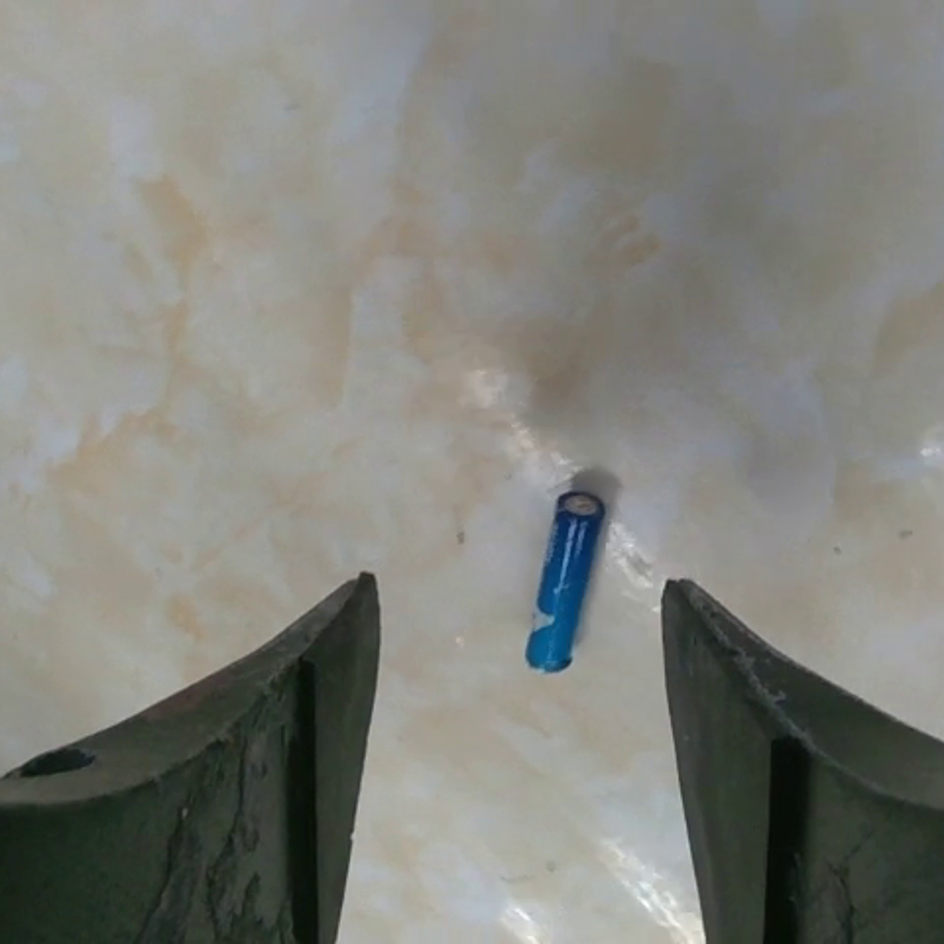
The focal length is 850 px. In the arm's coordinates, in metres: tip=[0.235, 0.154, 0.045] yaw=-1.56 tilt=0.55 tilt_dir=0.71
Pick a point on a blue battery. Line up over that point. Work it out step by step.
Blue battery: pixel (581, 510)
Going straight down, the gripper lands at: (574, 521)
Error right in the picture: about 0.000 m
Error up in the picture: about 0.002 m
Picture right, in the arm's axes = (cos(yaw), sin(yaw)) = (cos(-1.56), sin(-1.56)) = (0.011, -1.000)
Picture up, in the arm's axes = (-sin(yaw), cos(yaw)) = (1.000, 0.011)
Move = error right * picture right + error up * picture up = 0.000 * (0.011, -1.000) + 0.002 * (1.000, 0.011) = (0.002, 0.000) m
New position = tip + move = (0.235, 0.154) + (0.002, 0.000) = (0.237, 0.154) m
Length of the move = sqrt(0.002^2 + 0.000^2) = 0.002 m
Lined up before moving (within 0.02 m)? 0.002 < 0.02, so yes
